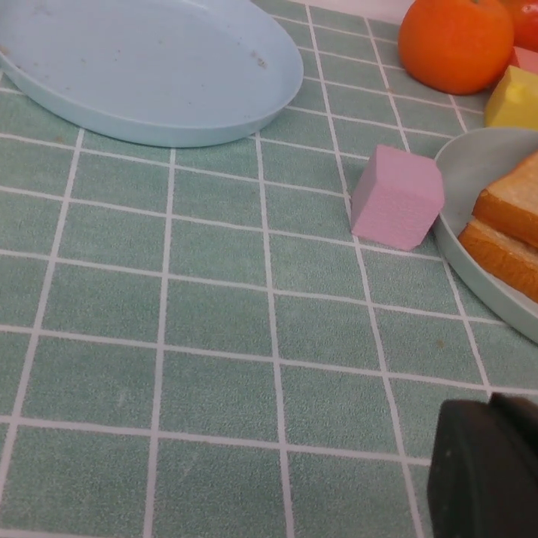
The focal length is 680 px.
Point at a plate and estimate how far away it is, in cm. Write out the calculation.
Pixel: (164, 72)
Opposite edges: (6, 73), (302, 73)
Size in pixels = 302 − 6 = 296 px
Physical size ≈ 18.8 cm
Distance from the camera = focal length × physical size / size in pixels = 680 × 18.8 / 296 = 43.2 cm
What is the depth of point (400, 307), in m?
0.34
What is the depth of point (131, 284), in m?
0.30
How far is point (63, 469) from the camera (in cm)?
23.4
